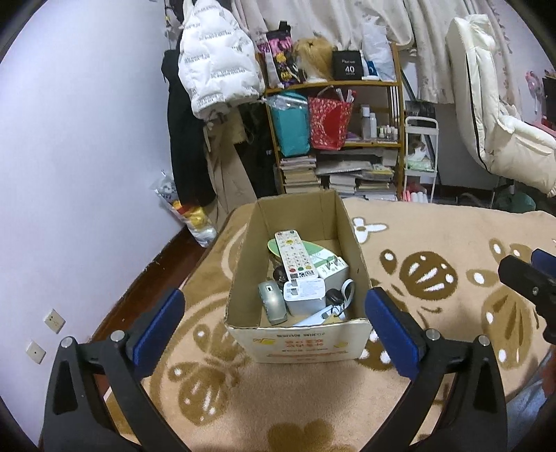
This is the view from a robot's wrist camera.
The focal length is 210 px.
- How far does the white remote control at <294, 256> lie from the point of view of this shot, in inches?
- Its depth is about 12.8in.
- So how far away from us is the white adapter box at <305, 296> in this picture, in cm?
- About 24.9cm from the camera.
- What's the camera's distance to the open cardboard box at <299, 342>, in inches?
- It's about 7.4in away.
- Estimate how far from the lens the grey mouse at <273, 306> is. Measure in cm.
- Its depth is about 25.8cm.
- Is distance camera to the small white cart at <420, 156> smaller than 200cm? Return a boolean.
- True
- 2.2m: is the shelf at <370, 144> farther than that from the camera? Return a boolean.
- False
